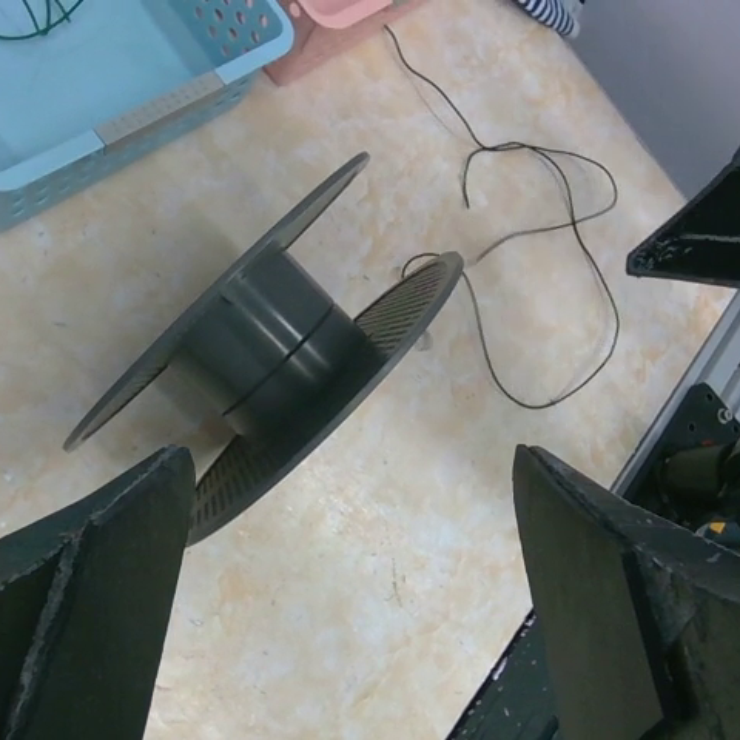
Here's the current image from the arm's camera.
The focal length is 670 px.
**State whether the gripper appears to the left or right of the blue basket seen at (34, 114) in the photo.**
right

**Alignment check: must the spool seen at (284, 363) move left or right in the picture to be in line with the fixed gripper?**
right

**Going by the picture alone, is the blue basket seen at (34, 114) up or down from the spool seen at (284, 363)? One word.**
up

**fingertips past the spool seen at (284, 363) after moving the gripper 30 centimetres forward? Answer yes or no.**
yes

